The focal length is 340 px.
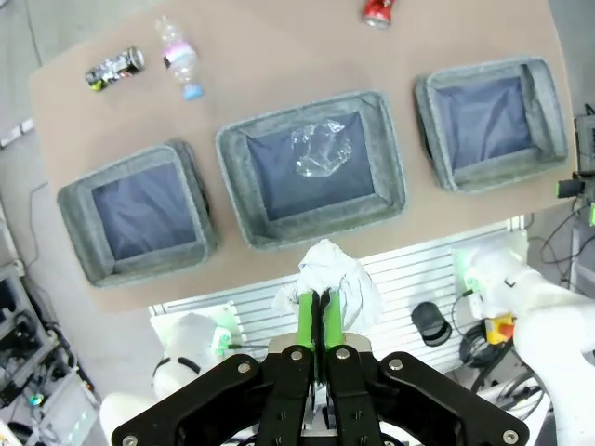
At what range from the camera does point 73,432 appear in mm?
1624

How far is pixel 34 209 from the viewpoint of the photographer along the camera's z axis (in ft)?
4.948

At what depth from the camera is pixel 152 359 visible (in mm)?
1759

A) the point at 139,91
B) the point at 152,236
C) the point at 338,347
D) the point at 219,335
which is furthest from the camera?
the point at 219,335

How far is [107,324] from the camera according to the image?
66.77 inches

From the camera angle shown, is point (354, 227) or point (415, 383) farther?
point (354, 227)

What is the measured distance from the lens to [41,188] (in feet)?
4.842

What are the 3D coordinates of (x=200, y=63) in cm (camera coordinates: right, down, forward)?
(-18.4, -30.1, 55.0)

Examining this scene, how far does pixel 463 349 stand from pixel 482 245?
33.8 centimetres

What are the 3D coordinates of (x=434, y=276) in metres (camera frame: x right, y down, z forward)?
(0.348, 0.126, 0.828)

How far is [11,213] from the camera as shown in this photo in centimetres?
151.2

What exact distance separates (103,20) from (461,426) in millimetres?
1892

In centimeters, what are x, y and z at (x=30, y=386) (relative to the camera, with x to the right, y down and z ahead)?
(-171.6, 100.9, 145.8)

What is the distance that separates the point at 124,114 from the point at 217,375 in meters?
0.633

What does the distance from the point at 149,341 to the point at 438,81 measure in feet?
6.126

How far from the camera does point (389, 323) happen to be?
87.0cm

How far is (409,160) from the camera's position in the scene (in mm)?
603

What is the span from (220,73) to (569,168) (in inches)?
30.96

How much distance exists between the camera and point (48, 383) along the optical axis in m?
1.628

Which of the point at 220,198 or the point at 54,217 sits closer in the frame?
the point at 220,198

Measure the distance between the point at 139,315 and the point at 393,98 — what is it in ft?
5.528

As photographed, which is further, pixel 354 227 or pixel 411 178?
pixel 411 178

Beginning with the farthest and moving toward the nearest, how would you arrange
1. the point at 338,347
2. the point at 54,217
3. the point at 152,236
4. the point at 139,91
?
the point at 54,217
the point at 152,236
the point at 139,91
the point at 338,347
